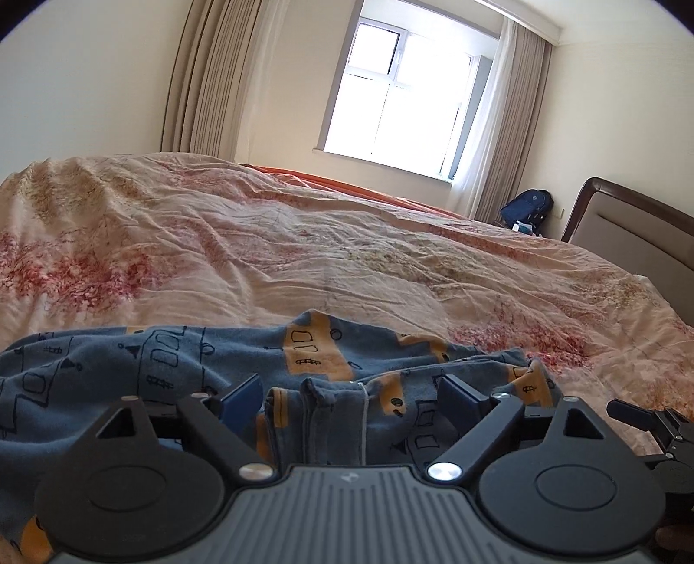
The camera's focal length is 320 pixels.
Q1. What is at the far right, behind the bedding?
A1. It is a padded headboard with a dark frame.

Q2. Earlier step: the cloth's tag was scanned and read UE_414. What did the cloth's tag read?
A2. The cloth's tag read UE_414.

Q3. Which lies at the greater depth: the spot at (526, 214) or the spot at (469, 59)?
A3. spot at (469, 59)

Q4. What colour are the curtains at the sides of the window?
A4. The outer curtains are beige, with sheer white ones beside them.

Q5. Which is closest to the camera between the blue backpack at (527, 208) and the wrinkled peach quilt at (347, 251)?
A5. wrinkled peach quilt

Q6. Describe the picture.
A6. A robot gripper is in front of a bunched blue patterned cloth on a bed with rumpled peach bedding, in a bright room with a curtained window, a headboard and a dark blue bag in the background.

